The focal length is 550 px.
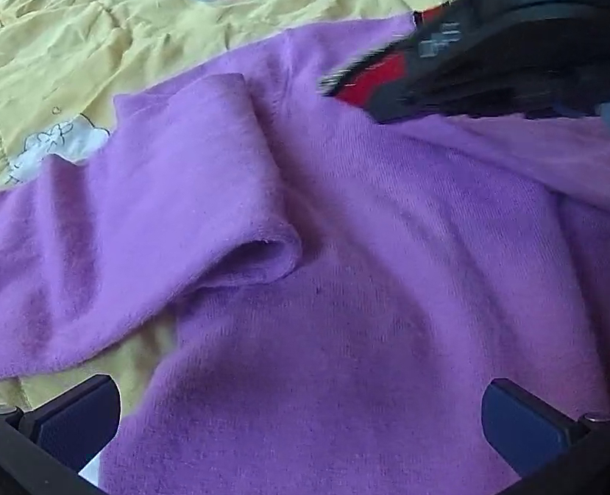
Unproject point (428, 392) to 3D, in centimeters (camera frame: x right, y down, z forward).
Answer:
(4.5, 5.3, 19.1)

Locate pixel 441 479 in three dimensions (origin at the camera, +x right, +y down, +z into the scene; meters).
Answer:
(0.046, 0.078, 0.169)

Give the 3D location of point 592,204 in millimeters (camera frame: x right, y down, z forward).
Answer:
(142, -21, 244)

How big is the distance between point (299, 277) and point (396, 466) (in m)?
0.081

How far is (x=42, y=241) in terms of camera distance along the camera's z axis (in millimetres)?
247

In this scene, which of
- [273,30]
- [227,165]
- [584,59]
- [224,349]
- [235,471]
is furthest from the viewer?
[273,30]

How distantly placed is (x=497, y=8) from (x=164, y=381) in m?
0.164

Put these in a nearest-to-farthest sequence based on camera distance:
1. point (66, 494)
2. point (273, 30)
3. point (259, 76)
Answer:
1. point (66, 494)
2. point (259, 76)
3. point (273, 30)

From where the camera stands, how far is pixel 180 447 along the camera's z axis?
17.7cm

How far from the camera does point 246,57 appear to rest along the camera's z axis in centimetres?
33.8

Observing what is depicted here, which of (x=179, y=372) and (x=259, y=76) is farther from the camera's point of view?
(x=259, y=76)

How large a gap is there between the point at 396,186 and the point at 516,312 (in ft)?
0.284

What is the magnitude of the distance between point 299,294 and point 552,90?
0.118 meters

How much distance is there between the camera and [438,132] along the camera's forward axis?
27.2 centimetres

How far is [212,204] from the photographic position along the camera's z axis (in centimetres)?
21.8

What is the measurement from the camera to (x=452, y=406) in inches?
7.36

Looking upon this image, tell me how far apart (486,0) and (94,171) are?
0.728 ft

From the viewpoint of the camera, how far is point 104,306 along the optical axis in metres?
0.218

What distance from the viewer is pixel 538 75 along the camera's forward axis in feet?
0.487

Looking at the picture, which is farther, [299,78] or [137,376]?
[299,78]

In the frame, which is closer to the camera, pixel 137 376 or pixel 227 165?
pixel 137 376

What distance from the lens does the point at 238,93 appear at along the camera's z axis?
288 millimetres

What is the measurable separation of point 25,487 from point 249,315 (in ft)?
0.461
